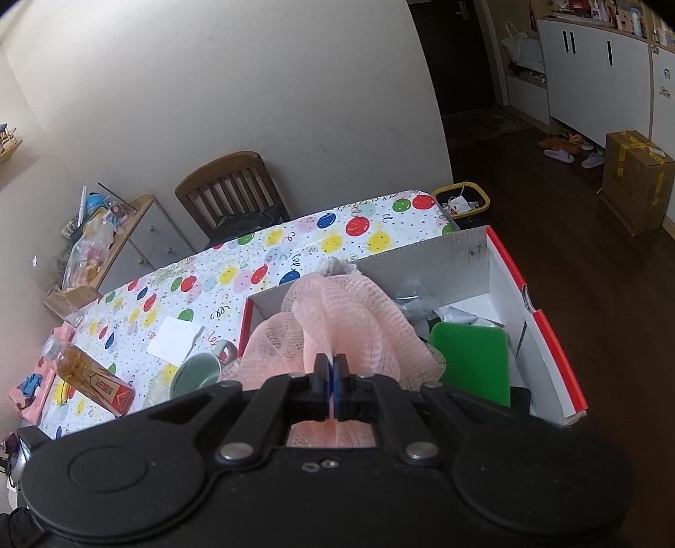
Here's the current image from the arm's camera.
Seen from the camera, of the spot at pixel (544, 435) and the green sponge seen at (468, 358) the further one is the green sponge seen at (468, 358).
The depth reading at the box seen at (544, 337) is 19 cm.
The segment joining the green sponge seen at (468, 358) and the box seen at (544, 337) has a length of 6 cm.
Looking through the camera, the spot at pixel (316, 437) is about 12 cm away.
